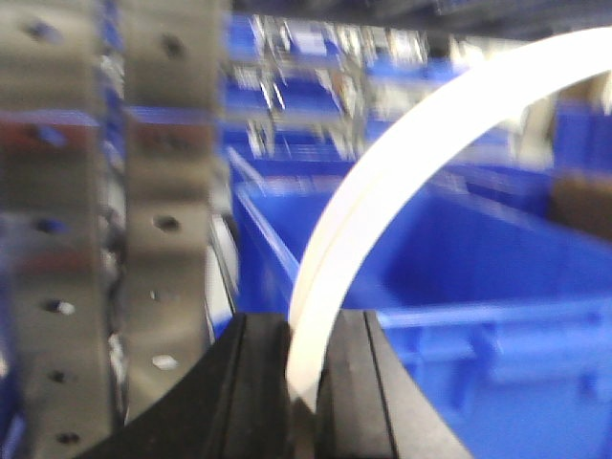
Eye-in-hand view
Between the surface at 181,16 and the blue bin at 477,288, what's closest to the camera?
The surface at 181,16.
What's the spatial distance between the blue bin at 477,288 and the surface at 587,312? (in inches)
Roughly 12.7 inches.
Distance of the surface at 465,76 from the lens? (in inches)
Roughly 4.0 inches.
Give me the direct distance from the surface at 465,76 to the surface at 128,141. (in inches)
Roughly 7.7 inches.
what's the real distance the surface at 566,201 to the surface at 181,16
(in inches)
Roughly 29.6 inches.
Can you tell me which is farther away, the surface at 587,312 or the surface at 128,141?
The surface at 587,312.
Estimate the distance between the camera and the surface at 95,268. (in inches)
Roughly 10.3 inches.
